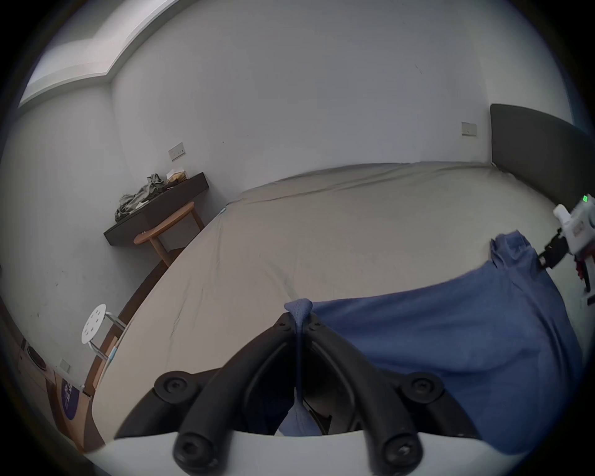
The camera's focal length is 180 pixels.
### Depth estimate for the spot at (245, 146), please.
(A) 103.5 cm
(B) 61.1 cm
(A) 103.5 cm

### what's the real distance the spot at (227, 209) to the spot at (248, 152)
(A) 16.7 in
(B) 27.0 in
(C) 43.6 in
(A) 16.7 in

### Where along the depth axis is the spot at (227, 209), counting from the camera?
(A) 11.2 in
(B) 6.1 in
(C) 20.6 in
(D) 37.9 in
(D) 37.9 in

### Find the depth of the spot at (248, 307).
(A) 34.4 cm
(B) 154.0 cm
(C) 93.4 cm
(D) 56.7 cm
(A) 34.4 cm

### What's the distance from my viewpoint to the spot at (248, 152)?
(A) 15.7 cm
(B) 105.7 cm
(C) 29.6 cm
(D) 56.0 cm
(B) 105.7 cm

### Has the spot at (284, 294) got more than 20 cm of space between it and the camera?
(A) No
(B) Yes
(B) Yes

